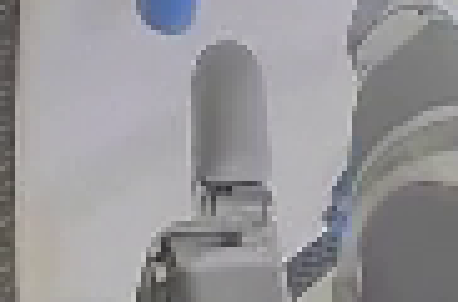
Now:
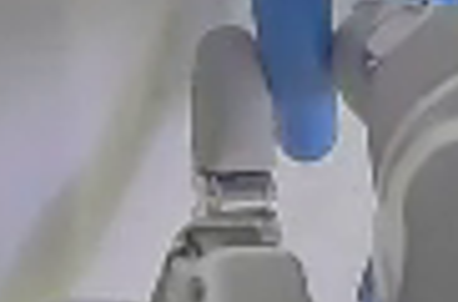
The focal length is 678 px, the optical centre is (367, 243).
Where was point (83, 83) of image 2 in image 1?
out of view
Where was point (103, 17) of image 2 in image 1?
out of view
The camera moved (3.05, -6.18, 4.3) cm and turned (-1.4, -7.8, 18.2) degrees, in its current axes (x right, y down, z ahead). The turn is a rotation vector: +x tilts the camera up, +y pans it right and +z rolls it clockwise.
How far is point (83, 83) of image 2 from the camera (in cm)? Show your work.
Match in image 1: out of view, so can't triangulate
Depth ≈ 11.4 cm
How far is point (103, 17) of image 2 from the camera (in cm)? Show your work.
Match in image 1: out of view, so can't triangulate
Depth ≈ 11.0 cm
